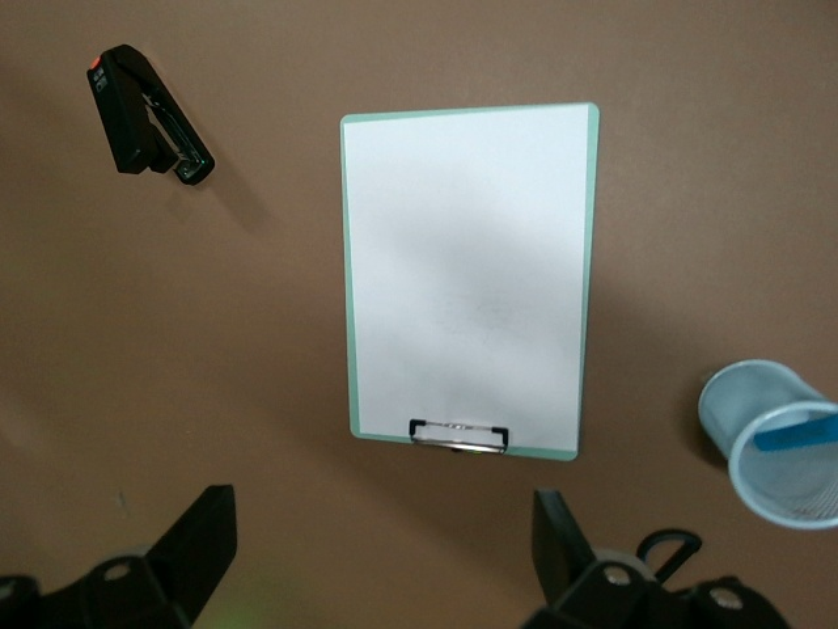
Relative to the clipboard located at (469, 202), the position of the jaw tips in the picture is lower.
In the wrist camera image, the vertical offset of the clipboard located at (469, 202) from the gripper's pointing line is 5.0 in up.
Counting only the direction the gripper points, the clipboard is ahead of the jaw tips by 11.6 in.
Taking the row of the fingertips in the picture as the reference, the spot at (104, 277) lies above it.
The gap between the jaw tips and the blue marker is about 13.3 in.
